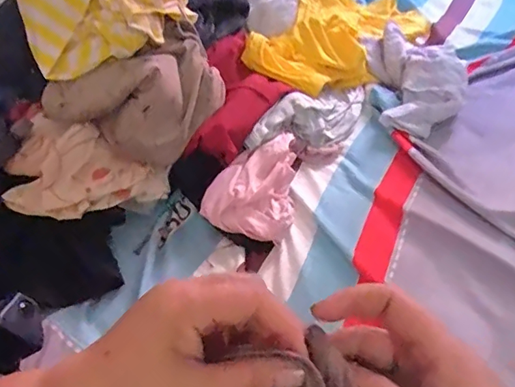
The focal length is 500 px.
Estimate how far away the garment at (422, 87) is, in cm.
68.6
